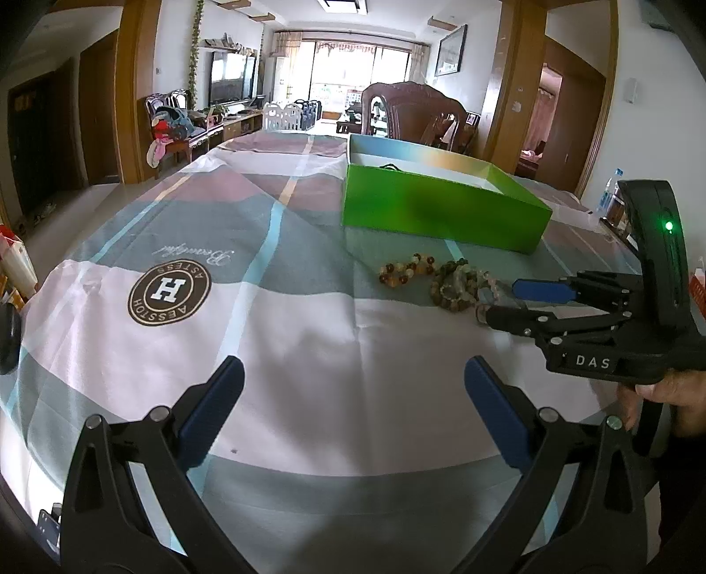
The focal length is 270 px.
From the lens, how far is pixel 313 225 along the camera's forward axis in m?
0.295

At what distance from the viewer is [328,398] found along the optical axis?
0.485 feet

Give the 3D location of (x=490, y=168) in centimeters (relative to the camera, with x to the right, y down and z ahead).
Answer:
(26.0, -21.3, 43.7)

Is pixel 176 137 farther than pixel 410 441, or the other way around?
pixel 176 137

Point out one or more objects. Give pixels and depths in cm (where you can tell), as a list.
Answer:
- tablecloth [308,353]: 17.0 cm
- bead bracelets [454,287]

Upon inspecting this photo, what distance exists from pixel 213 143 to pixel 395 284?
3768mm

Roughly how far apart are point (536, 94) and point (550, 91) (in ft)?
9.726

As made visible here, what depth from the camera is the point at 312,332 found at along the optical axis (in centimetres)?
18.4

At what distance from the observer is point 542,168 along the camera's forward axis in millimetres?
2627

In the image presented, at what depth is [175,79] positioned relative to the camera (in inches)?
85.41

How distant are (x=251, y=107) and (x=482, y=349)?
18.344 feet

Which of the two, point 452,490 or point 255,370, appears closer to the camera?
point 452,490

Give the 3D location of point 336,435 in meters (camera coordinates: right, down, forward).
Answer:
(-0.010, 0.085, 0.131)

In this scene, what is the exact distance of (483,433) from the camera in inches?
5.37

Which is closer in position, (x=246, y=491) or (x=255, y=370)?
(x=246, y=491)

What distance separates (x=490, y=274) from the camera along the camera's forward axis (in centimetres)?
27.3

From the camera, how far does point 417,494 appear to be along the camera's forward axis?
10.7cm

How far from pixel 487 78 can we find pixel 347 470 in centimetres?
325.4
